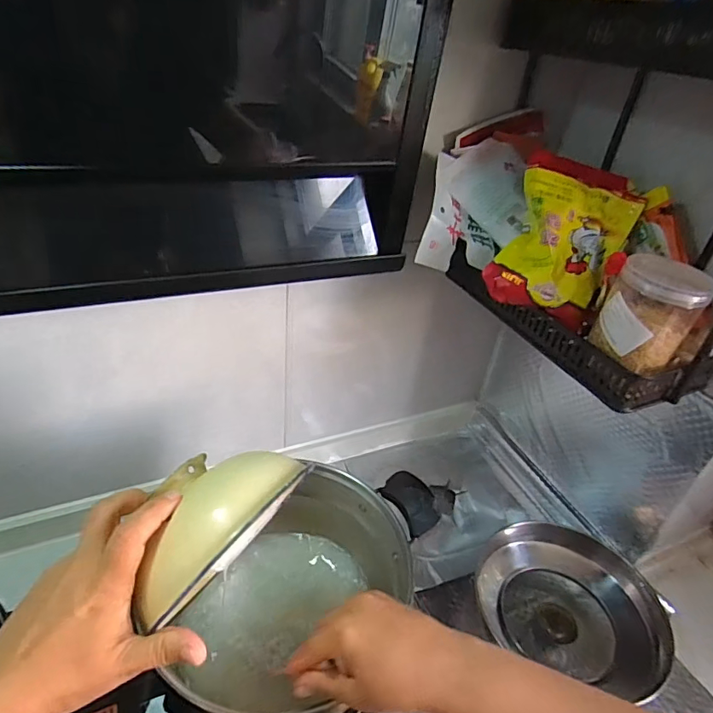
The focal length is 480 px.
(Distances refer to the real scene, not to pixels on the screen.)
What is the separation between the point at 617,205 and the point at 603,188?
2.9 centimetres

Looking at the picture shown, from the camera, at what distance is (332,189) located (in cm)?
111.5

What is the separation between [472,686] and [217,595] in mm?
342

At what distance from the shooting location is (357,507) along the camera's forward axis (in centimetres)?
56.5

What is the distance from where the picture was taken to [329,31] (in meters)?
2.304

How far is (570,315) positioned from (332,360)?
40.1cm

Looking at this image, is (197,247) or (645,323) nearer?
(645,323)

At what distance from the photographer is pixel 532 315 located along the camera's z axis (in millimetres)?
597

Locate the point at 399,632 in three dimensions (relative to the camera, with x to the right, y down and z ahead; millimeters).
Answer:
(30, 191, 331)

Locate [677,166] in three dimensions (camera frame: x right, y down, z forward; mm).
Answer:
(391, -231, 582)

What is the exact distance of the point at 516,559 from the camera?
0.676 m

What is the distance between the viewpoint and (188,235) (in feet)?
3.548

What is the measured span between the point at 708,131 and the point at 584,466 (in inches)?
19.78

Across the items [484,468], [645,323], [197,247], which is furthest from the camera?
[197,247]

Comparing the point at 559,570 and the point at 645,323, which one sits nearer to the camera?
the point at 645,323

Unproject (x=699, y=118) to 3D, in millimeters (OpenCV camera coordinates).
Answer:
(394, -274, 549)

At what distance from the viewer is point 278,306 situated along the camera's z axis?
2.214ft

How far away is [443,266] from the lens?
0.633 metres

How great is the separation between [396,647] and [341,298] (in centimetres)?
51.2

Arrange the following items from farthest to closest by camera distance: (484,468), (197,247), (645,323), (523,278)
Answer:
(197,247) > (484,468) > (523,278) > (645,323)

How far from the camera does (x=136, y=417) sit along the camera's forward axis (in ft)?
2.241

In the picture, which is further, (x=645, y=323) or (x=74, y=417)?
(x=74, y=417)

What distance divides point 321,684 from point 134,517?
181 mm
